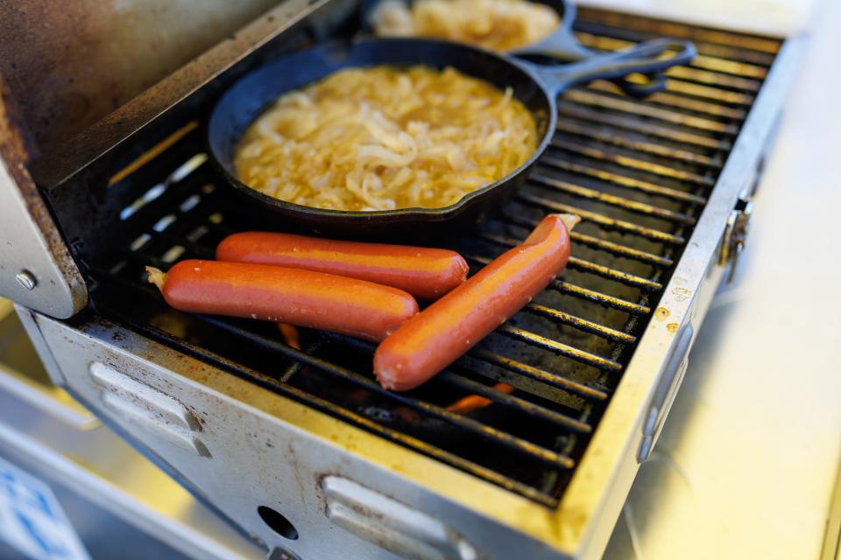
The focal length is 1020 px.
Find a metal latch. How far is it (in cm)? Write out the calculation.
Location: (736, 234)
Endpoints: (727, 283), (745, 193)
Size in pixels = sqrt((745 - 727)^2 + (283 - 193)^2) = 92 px
Actual size ≈ 6.2 cm
Distance = focal length * actual size / size in pixels = 1020 * 6.2 / 92 = 68.7 cm
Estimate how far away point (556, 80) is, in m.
0.747
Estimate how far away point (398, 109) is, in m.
0.780
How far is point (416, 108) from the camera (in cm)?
78.1
